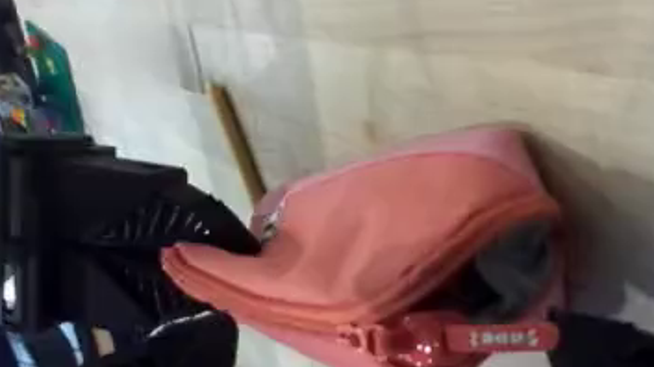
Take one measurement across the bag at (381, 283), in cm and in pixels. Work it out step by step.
True size ≈ 12.7 cm
Endpoints: (253, 326), (557, 226)
Size in the image = √((557 − 253)² + (326 − 226)²) = 320 px
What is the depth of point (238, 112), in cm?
44.0
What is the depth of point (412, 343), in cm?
21.3
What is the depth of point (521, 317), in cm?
23.3
